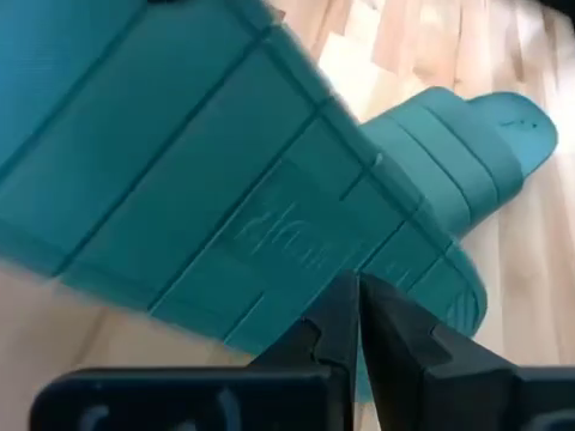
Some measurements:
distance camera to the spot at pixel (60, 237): 11.7 centimeters
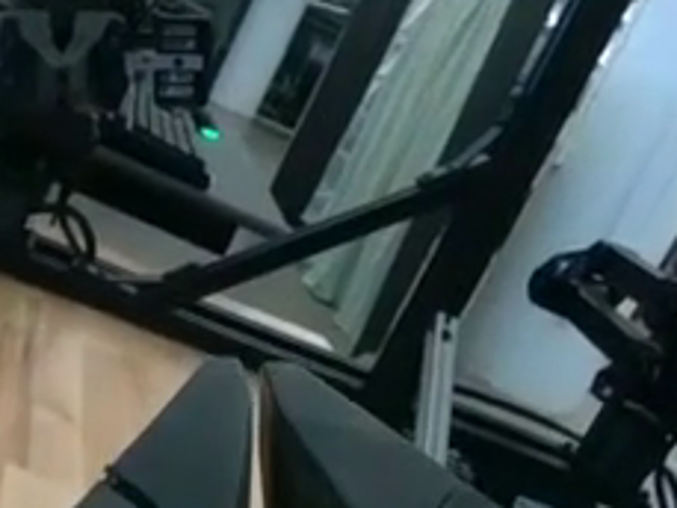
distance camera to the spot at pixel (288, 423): 9.0 centimeters
